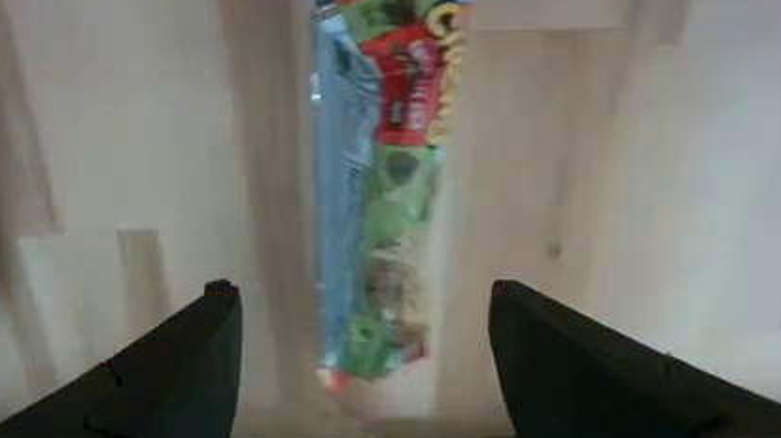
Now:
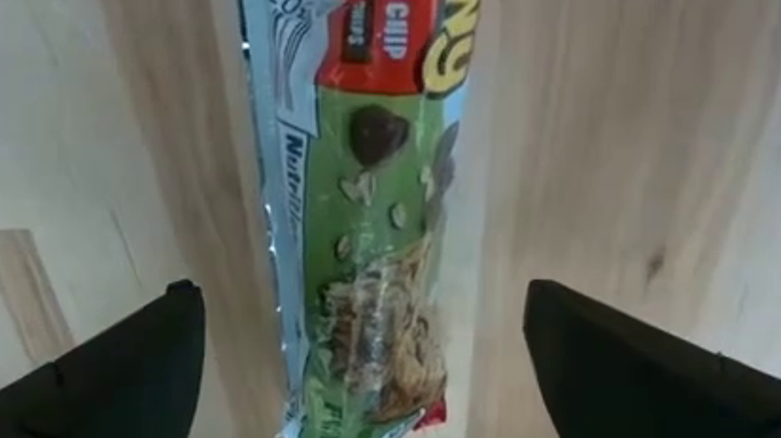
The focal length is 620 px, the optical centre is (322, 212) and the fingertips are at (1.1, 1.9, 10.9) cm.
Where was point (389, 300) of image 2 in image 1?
[404, 262]
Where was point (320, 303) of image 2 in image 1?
[363, 260]
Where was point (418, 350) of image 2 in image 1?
[414, 303]
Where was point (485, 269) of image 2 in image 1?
[452, 248]
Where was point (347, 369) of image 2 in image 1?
[379, 305]
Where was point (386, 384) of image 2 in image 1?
[396, 318]
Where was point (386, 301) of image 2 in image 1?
[402, 262]
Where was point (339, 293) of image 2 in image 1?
[376, 255]
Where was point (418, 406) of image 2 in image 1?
[413, 340]
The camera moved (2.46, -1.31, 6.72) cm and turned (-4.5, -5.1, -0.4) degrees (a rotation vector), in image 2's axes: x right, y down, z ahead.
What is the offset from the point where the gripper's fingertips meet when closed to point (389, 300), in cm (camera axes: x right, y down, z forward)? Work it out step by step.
Match in image 1: (404, 262)
Lens distortion: small
With the camera's turn undone = (404, 262) rotated by (4.5, 5.1, 0.4) degrees = (460, 214)
Shift in y = 214 - 300 = -86 px
Pixels from centre = 214 - 212 = 2 px
Depth = (focal length * move down - pixels from centre * move ahead) / shift = (620 * (-1.31) - 2 * 6.72) / (-86) = (-812.2 - 13.44) / (-86) = -825.64 / (-86) = 9.6 cm
Right of the camera = (x - centre x) * depth / focal length = (389 - 322) * 9.6 / 620 = 1.0 cm
Down from the camera = (y - centre y) * depth / focal length = (300 - 212) * 9.6 / 620 = 1.4 cm
From the fingertips = (right, down, depth) - fingertips = (1.0, 1.4, 9.6) - (1.1, 1.9, 10.9) = (-0.1, -0.5, -1.3) cm
If I closed now, would that point be between the fingertips? yes
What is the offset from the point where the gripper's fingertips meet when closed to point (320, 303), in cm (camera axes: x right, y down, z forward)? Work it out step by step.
Match in image 1: (363, 260)
Lens distortion: small
With the camera's turn undone = (363, 260) rotated by (4.5, 5.1, 0.4) degrees = (419, 212)
Shift in x = 419 - 320 = 99 px
Pixels from centre = 419 - 322 = 97 px
Depth = (focal length * move right - pixels from centre * move ahead) / shift = (620 * 2.46 - 97 * 6.72) / 99 = (1525.2 - 651.84) / 99 = 873.36 / 99 = 8.8 cm
Right of the camera = (x - centre x) * depth / focal length = (320 - 322) * 8.8 / 620 = 0.0 cm
Down from the camera = (y - centre y) * depth / focal length = (303 - 212) * 8.8 / 620 = 1.3 cm
From the fingertips = (right, down, depth) - fingertips = (0.0, 1.3, 8.8) - (1.1, 1.9, 10.9) = (-1.1, -0.6, -2.1) cm
If I closed now, would that point be between the fingertips? maybe
